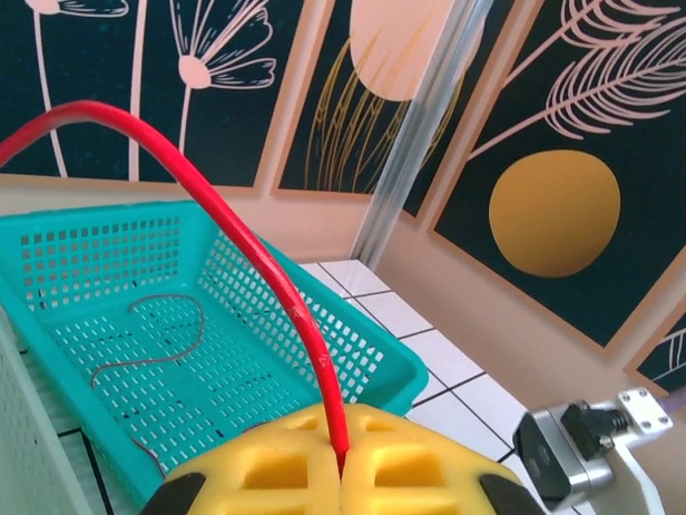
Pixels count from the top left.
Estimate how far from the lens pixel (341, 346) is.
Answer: 0.46 m
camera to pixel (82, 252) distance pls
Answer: 0.44 m
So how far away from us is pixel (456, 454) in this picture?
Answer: 0.07 m
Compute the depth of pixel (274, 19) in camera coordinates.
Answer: 0.51 m
